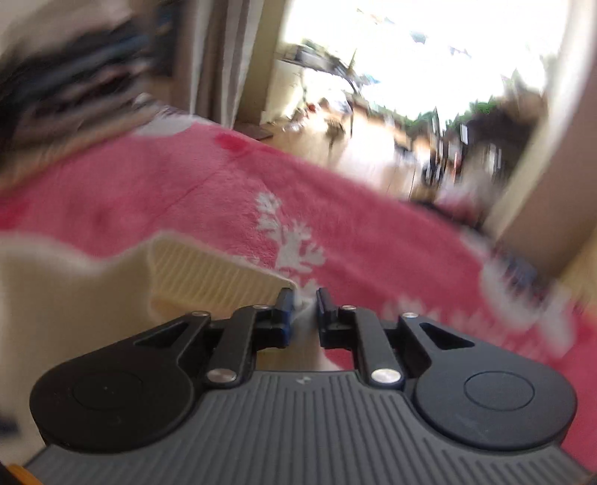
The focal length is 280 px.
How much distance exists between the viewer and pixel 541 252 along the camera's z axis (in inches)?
35.81

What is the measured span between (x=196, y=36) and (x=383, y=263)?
1306 millimetres

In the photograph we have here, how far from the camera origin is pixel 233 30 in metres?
1.043

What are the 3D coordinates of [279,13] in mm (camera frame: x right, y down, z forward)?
(-139, -1264, 1204)

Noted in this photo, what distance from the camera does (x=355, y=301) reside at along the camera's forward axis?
0.193 metres

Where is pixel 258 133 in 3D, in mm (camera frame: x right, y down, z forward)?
(-290, -652, 1672)

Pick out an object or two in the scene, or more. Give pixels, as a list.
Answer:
- ribbed band (209,276)

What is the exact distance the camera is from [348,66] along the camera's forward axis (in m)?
1.493

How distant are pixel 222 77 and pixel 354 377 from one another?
1443 millimetres

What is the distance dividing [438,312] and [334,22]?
94.45 inches

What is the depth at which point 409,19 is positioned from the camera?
189.4cm

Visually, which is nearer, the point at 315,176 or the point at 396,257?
the point at 396,257

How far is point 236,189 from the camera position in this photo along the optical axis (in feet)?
0.870

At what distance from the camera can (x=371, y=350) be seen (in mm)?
68

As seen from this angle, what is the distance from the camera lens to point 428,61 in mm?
2065

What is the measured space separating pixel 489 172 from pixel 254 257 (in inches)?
57.35

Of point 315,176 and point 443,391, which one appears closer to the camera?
point 443,391

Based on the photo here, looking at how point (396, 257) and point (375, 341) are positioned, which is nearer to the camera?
point (375, 341)
